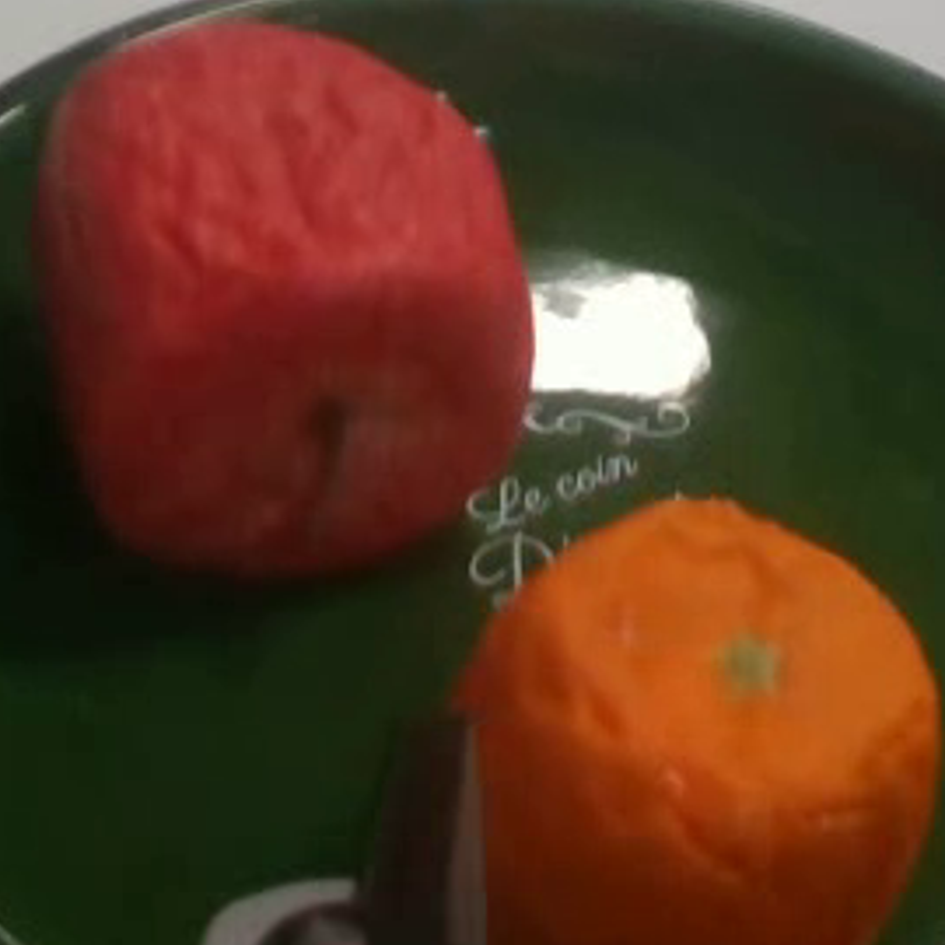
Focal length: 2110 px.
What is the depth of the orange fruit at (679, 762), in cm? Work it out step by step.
Physical size ≈ 6.1 cm
Endpoints: (457, 697), (927, 836)
Apparent size = sqrt((927 - 457)^2 + (836 - 697)^2) = 490 px
Distance = focal length * physical size / apparent size = 2110 * 6.1 / 490 = 26.3 cm
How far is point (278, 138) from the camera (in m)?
0.286
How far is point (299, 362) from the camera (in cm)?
27.8
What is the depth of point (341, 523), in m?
0.303
